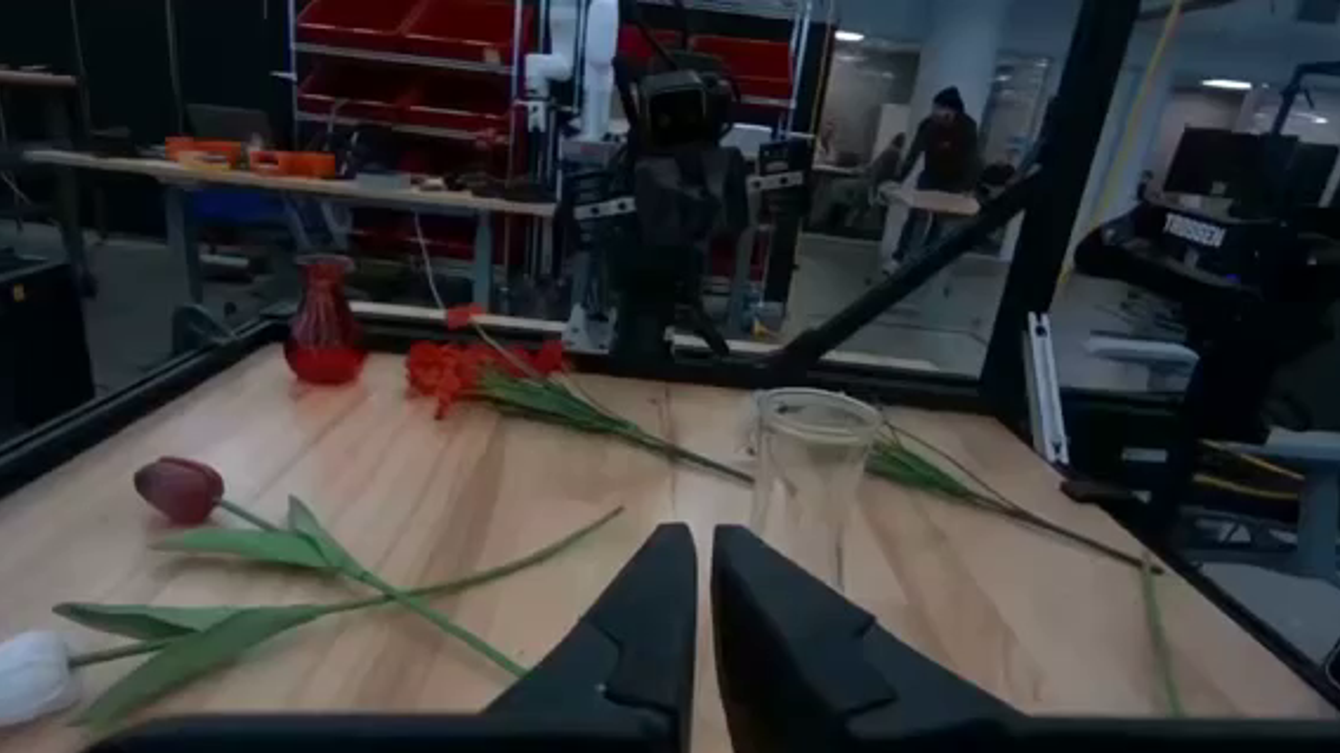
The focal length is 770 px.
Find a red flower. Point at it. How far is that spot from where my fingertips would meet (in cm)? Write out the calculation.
Where the fingertips would meet: pixel (713, 566), depth ≈ 11.0 cm
Red flower: pixel (178, 482), depth ≈ 42.6 cm
Forward = object depth − fingertip depth = 42.6 − 11.0 = 31.6 cm
Right of the fingertips ≈ -27.1 cm
Down from the fingertips ≈ 0.9 cm
Straight-line distance = √(forward² + right² + down²) = √(31.6² + (-27.1)² + 0.9²) = 41.6 cm
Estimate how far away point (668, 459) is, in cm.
58.3
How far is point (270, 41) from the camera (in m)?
4.075
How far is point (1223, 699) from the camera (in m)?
0.378
